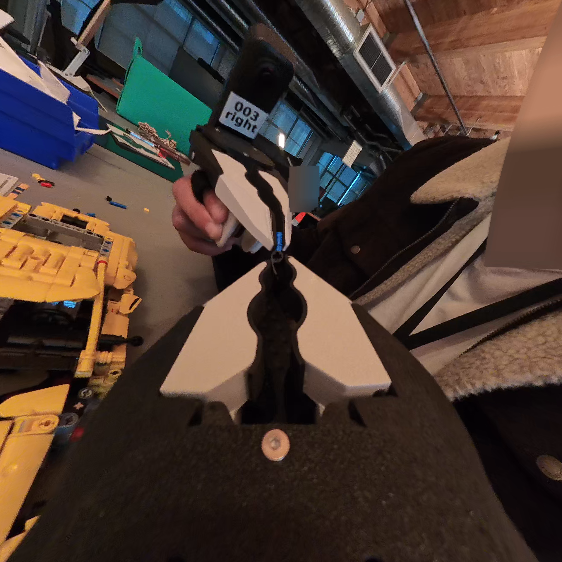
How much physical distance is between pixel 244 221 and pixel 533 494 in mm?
289

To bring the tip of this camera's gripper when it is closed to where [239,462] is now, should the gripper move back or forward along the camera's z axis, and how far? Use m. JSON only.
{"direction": "back", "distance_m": 0.106}

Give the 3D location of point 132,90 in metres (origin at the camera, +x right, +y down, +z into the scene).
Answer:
(-0.663, -0.852, 1.052)

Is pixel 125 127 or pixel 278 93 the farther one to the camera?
pixel 125 127

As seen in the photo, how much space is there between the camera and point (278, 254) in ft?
0.451

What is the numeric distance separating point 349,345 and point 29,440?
0.142 m

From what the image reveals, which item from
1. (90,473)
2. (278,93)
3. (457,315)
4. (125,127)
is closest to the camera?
(90,473)

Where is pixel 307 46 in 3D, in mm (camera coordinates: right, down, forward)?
(464, -4102, 4128)

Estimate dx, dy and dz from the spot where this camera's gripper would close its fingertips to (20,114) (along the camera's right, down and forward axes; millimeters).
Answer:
(-357, -213, 170)

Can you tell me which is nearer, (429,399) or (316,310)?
(429,399)

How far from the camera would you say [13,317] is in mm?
139

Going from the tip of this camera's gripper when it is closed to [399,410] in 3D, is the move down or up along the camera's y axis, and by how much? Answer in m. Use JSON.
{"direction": "down", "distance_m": 0.047}

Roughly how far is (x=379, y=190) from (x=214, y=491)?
0.438 meters

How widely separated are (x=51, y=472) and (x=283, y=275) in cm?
16.4

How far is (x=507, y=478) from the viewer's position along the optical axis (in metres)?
0.185

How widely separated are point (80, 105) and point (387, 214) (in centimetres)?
63.1

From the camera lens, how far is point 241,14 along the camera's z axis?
425.2 centimetres

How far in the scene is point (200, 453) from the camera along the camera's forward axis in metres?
0.048

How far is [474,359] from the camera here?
208mm

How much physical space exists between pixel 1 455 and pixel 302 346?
0.432 ft

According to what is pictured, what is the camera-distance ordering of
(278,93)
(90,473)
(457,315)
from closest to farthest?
1. (90,473)
2. (278,93)
3. (457,315)

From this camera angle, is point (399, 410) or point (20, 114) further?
point (20, 114)

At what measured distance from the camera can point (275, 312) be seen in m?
0.354

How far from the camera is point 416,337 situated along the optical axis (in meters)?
0.279

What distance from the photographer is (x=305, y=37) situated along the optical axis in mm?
3990

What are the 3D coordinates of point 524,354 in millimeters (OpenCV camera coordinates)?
(192, 58, 185)

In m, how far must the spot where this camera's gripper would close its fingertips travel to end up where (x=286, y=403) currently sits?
0.150
